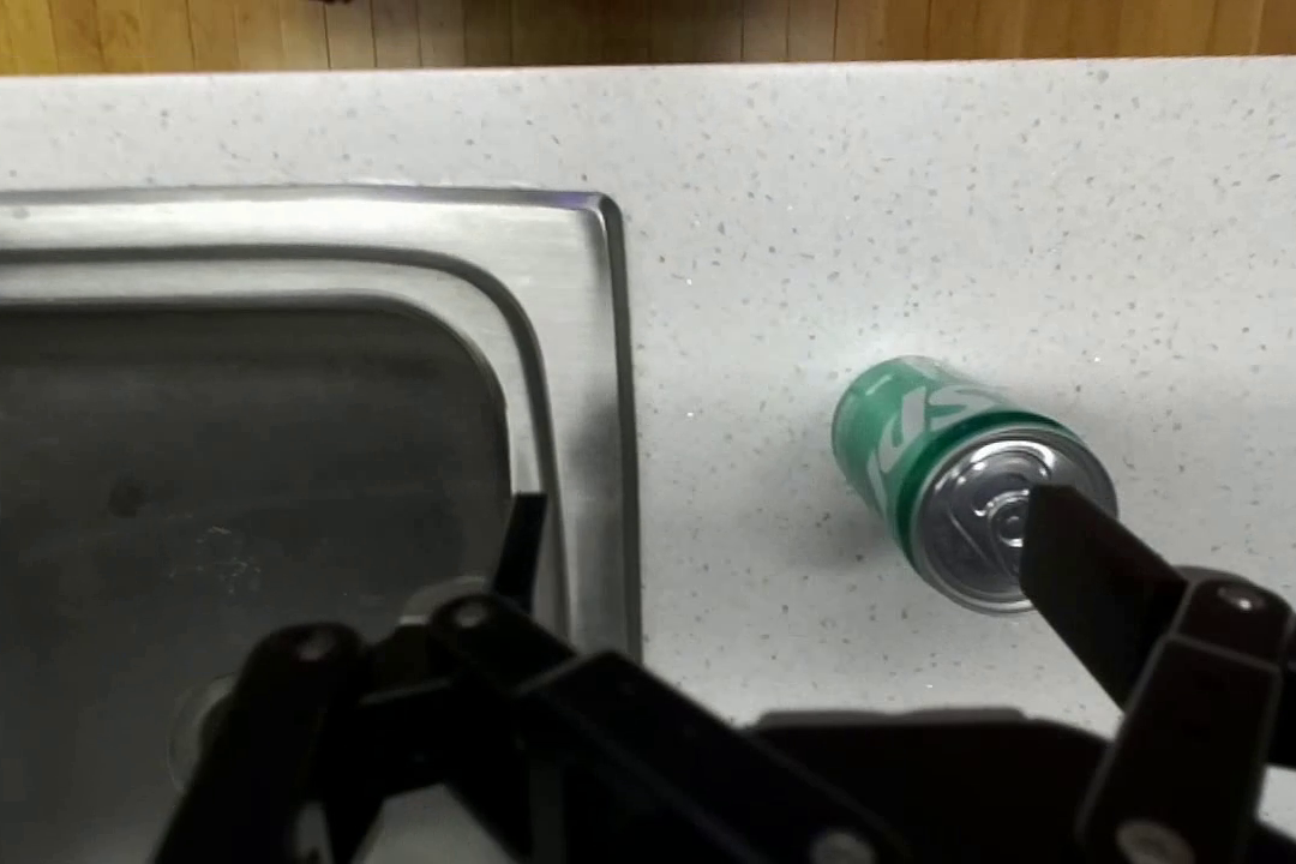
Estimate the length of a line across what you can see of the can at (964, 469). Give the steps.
Real span ≈ 5.0 cm
Edges: (897, 543), (1021, 408)
Span in pixels = √((1021 − 897)² + (543 − 408)²) = 183 px
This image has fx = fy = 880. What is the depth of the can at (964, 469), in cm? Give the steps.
Distance from the camera = focal length × real span / span in pixels = 880 × 5.0 / 183 = 24.0 cm
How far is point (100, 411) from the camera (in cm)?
47.1
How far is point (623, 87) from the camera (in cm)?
30.7
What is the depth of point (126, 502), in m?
0.484
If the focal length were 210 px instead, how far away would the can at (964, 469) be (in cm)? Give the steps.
Distance from the camera = focal length × real span / span in pixels = 210 × 5.0 / 183 = 5.7 cm
